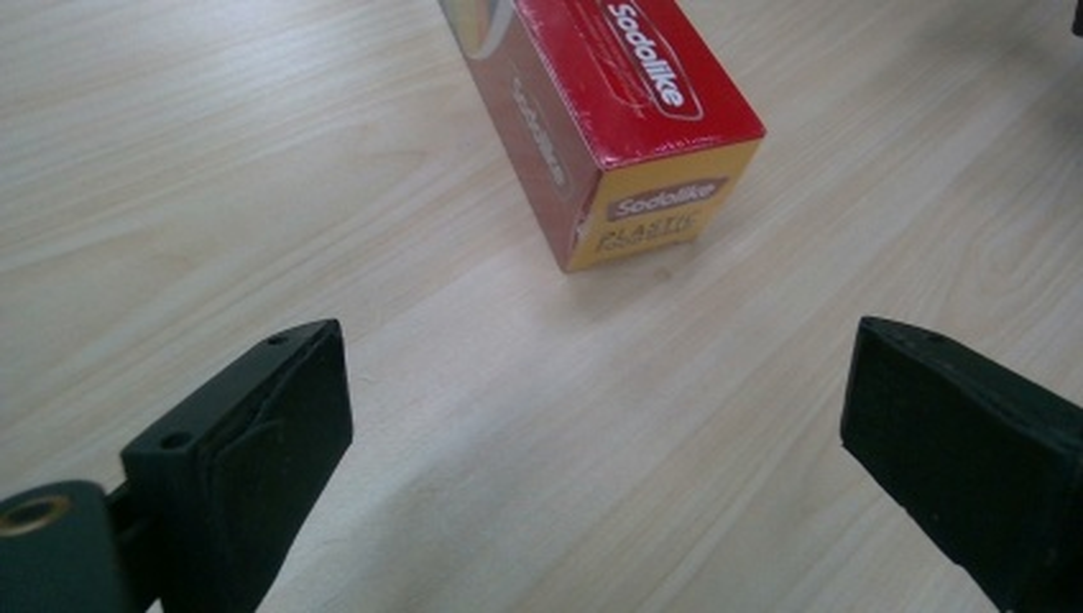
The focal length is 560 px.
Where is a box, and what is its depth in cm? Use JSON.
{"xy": [629, 126], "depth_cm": 14.6}
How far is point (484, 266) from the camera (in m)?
0.178
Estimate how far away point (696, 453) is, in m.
0.161
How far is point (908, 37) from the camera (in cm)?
27.3
